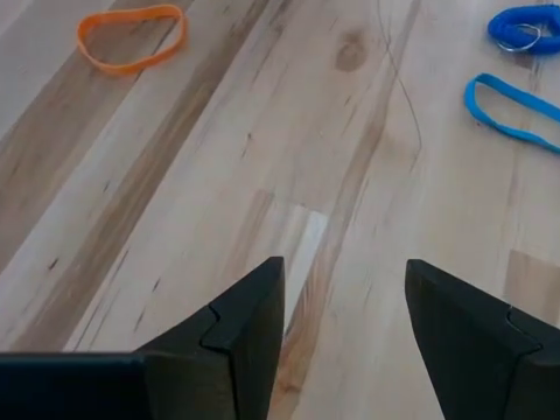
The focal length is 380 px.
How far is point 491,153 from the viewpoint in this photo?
209 millimetres

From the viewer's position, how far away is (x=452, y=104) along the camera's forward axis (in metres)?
0.221

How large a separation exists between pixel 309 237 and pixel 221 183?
5.4cm

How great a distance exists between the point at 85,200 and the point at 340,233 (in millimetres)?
129

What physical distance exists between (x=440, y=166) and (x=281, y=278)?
0.485ft

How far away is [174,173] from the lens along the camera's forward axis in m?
0.203

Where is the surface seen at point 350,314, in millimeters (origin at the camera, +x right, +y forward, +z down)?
(34, 176, 49)

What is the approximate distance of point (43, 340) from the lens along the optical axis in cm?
17.2

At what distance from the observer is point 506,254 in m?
0.186

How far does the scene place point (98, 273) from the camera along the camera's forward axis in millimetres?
183

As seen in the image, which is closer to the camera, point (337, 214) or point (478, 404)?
point (478, 404)

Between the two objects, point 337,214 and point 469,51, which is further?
point 469,51

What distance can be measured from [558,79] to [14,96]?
0.327m

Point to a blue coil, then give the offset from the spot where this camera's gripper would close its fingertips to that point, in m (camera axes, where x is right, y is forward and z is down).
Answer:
(531, 28), offset (0.153, 0.135, -0.144)

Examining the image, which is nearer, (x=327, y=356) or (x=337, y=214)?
(x=327, y=356)

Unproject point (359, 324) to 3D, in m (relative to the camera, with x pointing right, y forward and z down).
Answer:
(0.038, 0.174, 0.054)

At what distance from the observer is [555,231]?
0.626ft

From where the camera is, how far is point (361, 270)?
0.602ft
